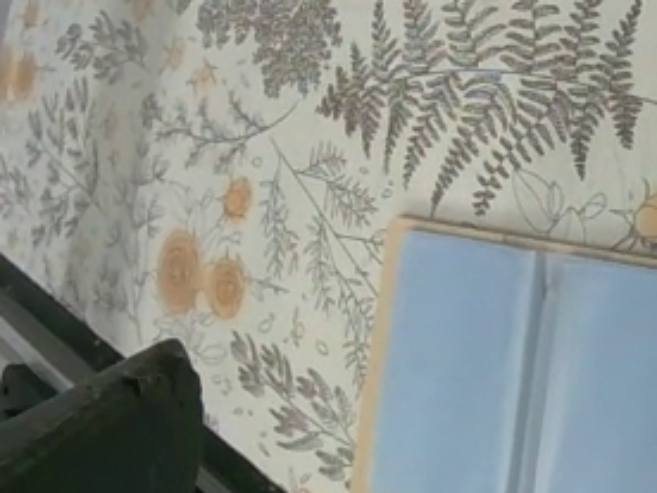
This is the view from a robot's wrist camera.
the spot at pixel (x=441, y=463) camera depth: 341 mm
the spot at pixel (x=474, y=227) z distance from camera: 349 mm
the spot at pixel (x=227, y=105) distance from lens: 475 mm
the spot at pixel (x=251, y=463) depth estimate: 442 mm
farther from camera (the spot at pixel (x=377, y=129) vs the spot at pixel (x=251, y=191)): the spot at pixel (x=251, y=191)
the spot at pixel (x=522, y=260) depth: 322 mm
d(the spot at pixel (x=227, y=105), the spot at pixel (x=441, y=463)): 207 mm
